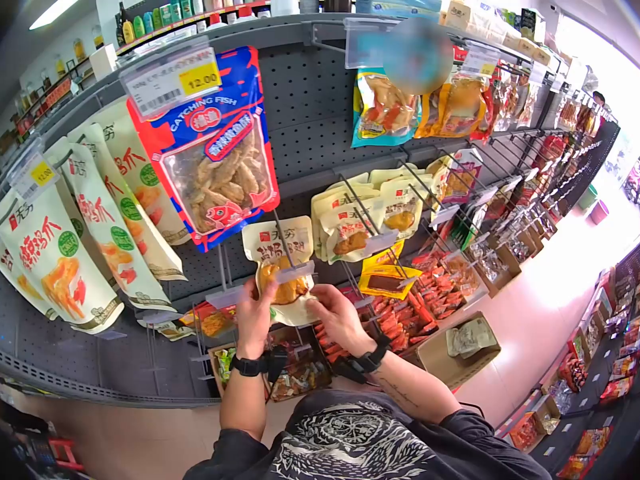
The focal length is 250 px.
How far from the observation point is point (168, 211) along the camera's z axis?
0.311m

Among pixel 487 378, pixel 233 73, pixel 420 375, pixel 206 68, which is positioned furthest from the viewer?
pixel 487 378

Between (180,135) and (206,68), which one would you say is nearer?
(206,68)

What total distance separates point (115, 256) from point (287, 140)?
340 mm

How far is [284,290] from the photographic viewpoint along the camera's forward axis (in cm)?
42.2

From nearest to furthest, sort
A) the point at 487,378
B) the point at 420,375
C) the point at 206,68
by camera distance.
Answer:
the point at 206,68, the point at 420,375, the point at 487,378

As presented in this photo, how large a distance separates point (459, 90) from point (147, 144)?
51.6 cm

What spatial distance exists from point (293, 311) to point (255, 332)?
81 mm

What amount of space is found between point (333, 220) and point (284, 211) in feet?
0.402

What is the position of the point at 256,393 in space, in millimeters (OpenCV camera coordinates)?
(-116, 280, 373)

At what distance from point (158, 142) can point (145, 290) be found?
0.186 m

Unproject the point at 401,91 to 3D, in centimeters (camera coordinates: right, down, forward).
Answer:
(13.3, -24.4, 33.6)

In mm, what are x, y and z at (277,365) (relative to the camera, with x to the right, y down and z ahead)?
(-78, 226, 398)

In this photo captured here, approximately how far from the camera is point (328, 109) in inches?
15.65

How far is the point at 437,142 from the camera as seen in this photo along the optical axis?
555 mm

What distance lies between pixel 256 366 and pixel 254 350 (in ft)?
0.097

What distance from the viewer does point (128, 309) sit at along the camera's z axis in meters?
0.598

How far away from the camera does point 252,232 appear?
0.434 m

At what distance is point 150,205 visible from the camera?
0.282 meters

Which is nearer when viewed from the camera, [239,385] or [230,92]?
[230,92]

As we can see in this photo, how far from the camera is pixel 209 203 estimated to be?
304 mm

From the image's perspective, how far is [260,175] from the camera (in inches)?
13.31
